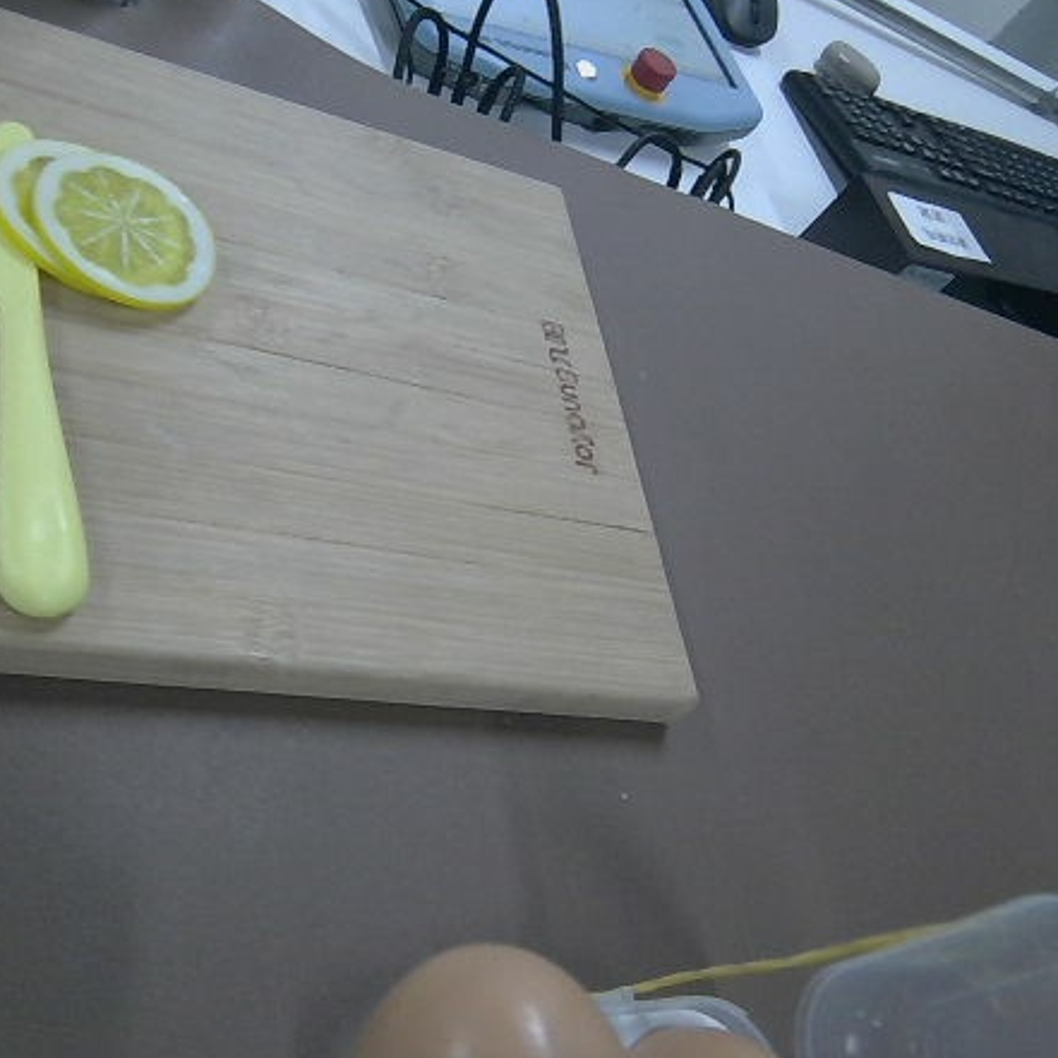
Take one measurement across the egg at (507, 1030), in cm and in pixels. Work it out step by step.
True size ~ 3.8 cm
Edges: (363, 1030), (612, 1030)
Apparent size = 612 - 363 = 249 px
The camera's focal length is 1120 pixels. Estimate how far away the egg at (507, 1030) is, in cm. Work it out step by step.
Depth = focal length * true size / apparent size = 1120 * 3.8 / 249 = 17.1 cm
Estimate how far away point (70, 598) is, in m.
0.27
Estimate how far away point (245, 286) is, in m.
0.36
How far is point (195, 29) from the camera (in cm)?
43.7
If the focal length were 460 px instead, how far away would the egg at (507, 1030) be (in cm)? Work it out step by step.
Depth = focal length * true size / apparent size = 460 * 3.8 / 249 = 7.0 cm
